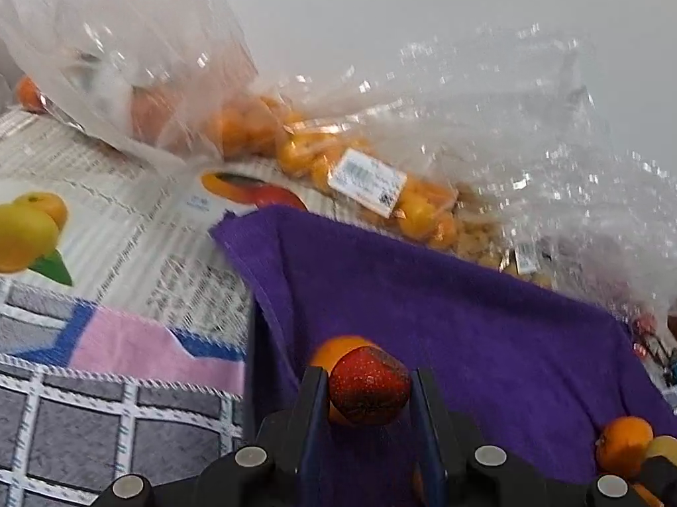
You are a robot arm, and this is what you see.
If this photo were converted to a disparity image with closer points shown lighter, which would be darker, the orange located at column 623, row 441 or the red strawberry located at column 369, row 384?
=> the orange
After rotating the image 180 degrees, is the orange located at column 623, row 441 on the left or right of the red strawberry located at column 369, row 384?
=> left
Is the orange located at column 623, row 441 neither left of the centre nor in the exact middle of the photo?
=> yes
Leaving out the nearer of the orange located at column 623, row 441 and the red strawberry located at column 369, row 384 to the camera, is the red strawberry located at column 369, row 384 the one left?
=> no
